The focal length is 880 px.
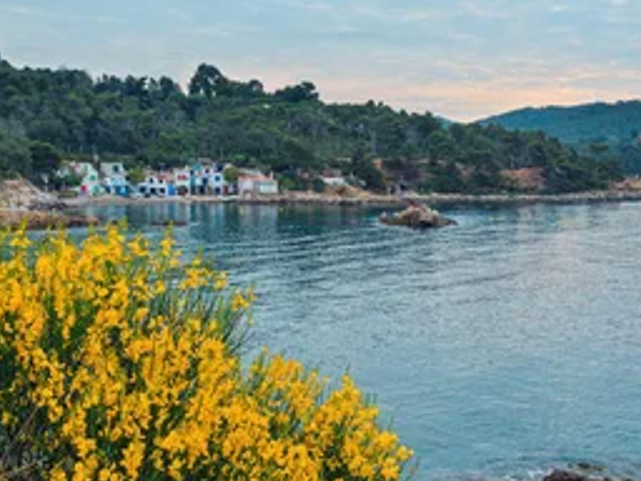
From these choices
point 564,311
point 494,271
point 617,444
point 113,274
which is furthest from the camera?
point 494,271

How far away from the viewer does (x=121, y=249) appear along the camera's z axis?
9.82 meters

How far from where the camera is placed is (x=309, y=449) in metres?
9.67

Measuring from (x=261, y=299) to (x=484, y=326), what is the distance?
1301cm

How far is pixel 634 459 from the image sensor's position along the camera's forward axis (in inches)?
1072

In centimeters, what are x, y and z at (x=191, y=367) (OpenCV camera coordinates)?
(-137, 135, 932)

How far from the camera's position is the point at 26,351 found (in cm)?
804

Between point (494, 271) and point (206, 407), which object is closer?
point (206, 407)

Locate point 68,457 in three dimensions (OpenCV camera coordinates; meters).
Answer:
(-2.28, 1.97, 7.93)

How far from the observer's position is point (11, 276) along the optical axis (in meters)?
9.02

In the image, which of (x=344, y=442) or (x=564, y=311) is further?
(x=564, y=311)

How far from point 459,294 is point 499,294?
2849mm

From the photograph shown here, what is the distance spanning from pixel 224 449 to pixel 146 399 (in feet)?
2.72

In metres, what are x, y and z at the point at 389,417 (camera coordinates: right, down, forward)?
(2.41, 6.21, 30.47)

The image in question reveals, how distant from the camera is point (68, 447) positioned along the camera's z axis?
313 inches

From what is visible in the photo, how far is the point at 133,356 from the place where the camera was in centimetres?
849

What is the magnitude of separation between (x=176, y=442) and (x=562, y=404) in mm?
28048

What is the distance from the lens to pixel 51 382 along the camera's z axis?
25.2ft

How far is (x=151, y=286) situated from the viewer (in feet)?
32.1

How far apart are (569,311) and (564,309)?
0.77m

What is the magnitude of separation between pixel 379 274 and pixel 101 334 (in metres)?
55.5

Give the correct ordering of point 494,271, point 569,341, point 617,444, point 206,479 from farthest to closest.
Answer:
point 494,271 > point 569,341 > point 617,444 > point 206,479

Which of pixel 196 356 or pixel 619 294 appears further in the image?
pixel 619 294
